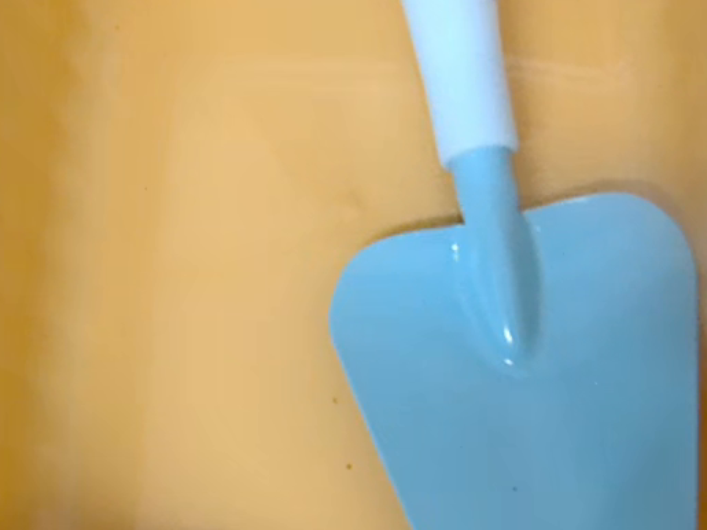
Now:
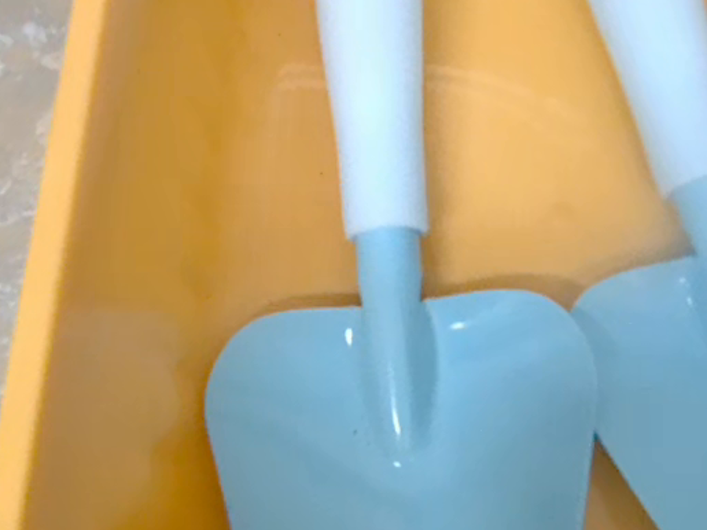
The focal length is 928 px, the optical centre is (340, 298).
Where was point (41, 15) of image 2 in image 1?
out of view
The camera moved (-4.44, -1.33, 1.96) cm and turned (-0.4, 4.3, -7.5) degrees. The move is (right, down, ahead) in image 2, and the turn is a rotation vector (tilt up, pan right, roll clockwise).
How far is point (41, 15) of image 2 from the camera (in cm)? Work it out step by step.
In image 1: out of view, so can't triangulate
Estimated depth ≈ 22.5 cm
